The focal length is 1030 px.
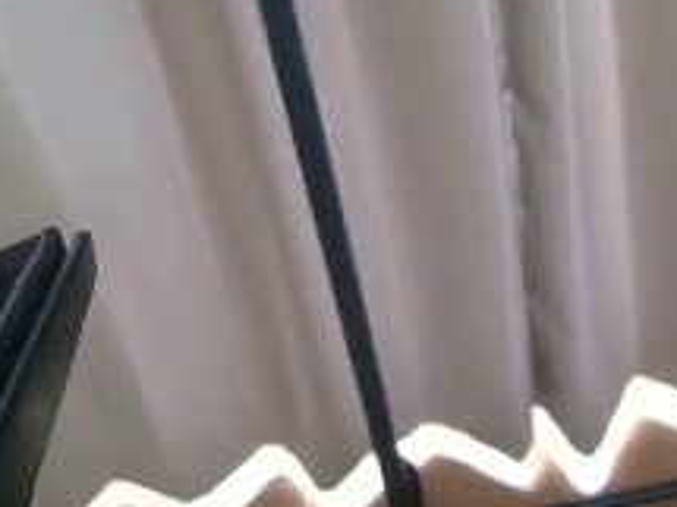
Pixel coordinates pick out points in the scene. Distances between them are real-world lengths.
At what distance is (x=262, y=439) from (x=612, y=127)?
575 mm

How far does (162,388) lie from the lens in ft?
3.759

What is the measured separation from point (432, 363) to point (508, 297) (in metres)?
0.162

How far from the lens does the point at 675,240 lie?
42.04 inches

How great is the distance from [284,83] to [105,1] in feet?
0.790

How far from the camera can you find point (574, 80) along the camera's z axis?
894 millimetres

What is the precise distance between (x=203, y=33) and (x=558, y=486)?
689 millimetres

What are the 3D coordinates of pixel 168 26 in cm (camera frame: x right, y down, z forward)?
(-13.8, -18.4, 86.3)

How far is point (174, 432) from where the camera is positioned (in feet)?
3.936

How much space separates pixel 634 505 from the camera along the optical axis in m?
1.170

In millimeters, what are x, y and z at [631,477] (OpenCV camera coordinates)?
(347, 265, 1204)

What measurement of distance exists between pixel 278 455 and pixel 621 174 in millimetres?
554

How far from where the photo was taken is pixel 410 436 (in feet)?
4.170

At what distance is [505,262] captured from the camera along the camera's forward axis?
1.041 meters

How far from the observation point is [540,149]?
94.8cm

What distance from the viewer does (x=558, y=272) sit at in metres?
1.044

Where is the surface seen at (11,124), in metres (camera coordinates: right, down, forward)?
(-0.277, -0.109, 0.898)

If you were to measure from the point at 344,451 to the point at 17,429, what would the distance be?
113.3 centimetres
